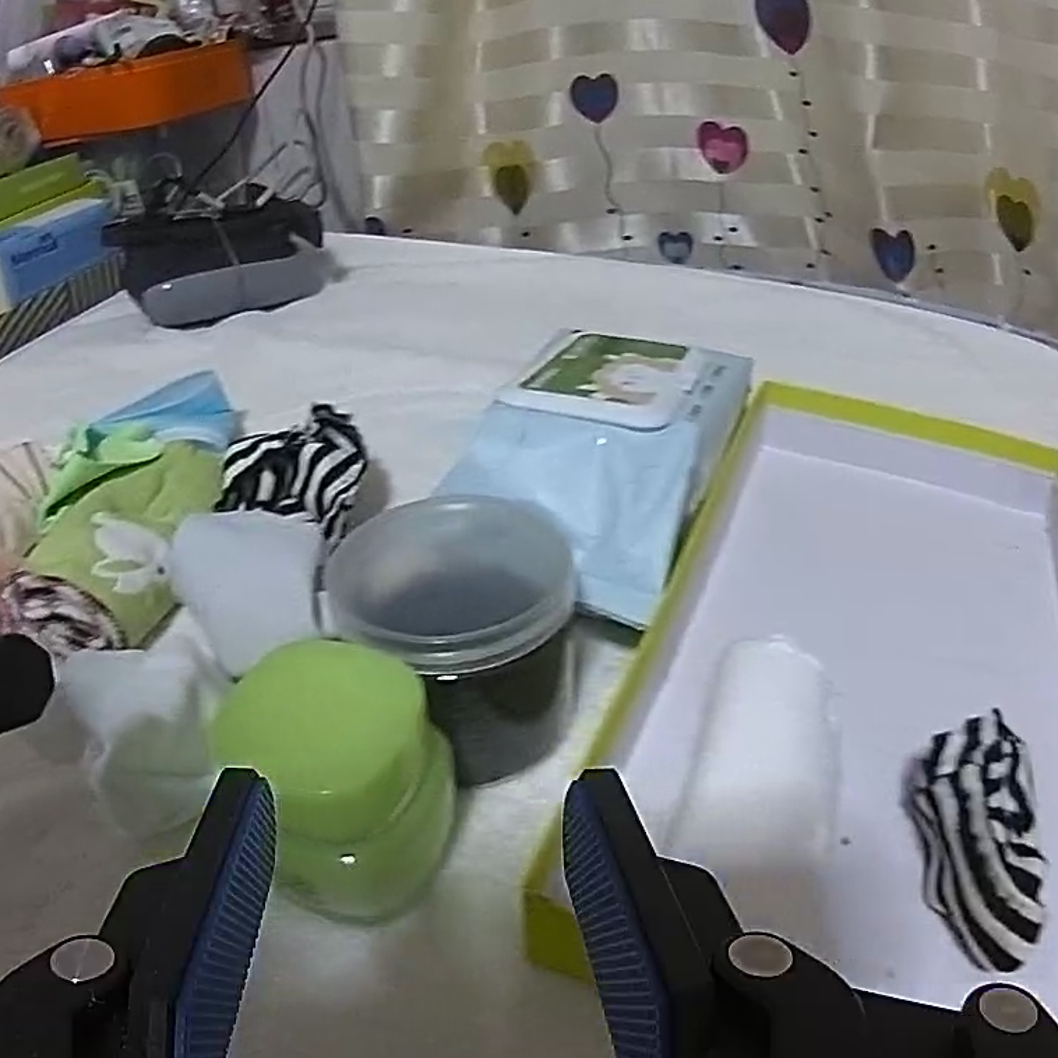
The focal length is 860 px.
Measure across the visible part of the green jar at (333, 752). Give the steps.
True size ≈ 7.6 cm
Opposite edges: (281, 648), (411, 908)
Size in pixels = √((411 − 281)² + (908 − 648)²) = 291 px
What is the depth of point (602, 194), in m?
0.721
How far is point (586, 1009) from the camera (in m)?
0.189
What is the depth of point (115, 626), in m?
0.295
